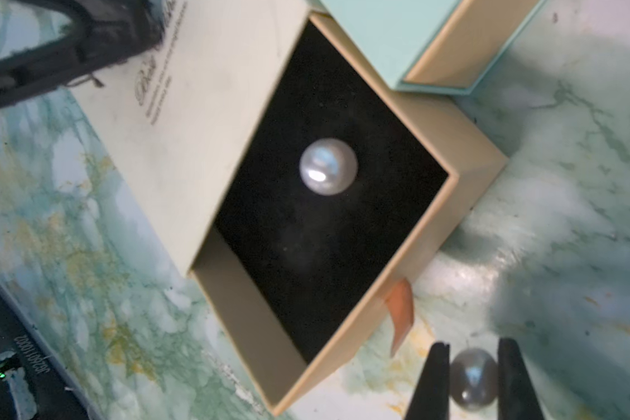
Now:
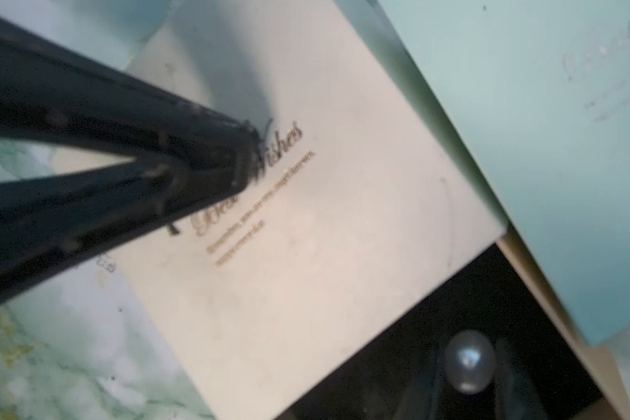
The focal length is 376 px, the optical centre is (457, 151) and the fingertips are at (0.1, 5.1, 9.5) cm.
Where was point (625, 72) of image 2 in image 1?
out of view
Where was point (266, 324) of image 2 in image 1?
[183, 163]
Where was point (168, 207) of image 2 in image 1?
[82, 56]
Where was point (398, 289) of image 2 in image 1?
[253, 95]
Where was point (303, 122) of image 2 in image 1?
out of view
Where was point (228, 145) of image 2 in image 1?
[115, 1]
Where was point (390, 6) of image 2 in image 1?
out of view
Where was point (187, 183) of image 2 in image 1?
[87, 30]
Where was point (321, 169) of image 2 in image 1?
[193, 12]
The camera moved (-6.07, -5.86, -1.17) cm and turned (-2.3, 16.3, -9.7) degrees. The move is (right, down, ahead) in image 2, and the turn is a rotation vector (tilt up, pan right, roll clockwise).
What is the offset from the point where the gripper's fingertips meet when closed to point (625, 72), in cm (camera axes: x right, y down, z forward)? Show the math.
In image 1: out of view, so can't triangulate
Depth ≈ 7.8 cm
Right of the camera = (x - centre x) × depth / focal length = (625 - 457) × 7.8 / 376 = 3.5 cm
Down from the camera = (y - centre y) × depth / focal length = (72 - 151) × 7.8 / 376 = -1.6 cm
Offset = (right, down, depth) - fingertips = (3.5, -1.6, 7.8) - (0.1, 5.1, 9.5) = (3.4, -6.7, -1.7) cm
Would closing now pinch that exact spot? no
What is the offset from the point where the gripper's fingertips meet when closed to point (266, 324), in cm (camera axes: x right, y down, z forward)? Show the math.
In image 1: (183, 163)
Lens distortion: small
With the camera's turn undone = (183, 163) rotated by (2.3, -16.3, 9.7) degrees = (-27, 77)
Shift in x = -27 - 266 = -293 px
Pixels from centre = -27 - 457 = -484 px
Depth = (focal length × move right - pixels from centre × move ahead) / shift = (376 × (-6.07) - (-484) × (-1.17)) / (-293) = (-2282.32 - 566.28) / (-293) = -2848.6 / (-293) = 9.7 cm
Right of the camera ≈ -5.0 cm
Down from the camera ≈ 4.2 cm
Offset = (right, down, depth) - fingertips = (-5.0, 4.2, 9.7) - (0.1, 5.1, 9.5) = (-5.1, -0.9, 0.2) cm
Would closing now pinch that exact spot? no
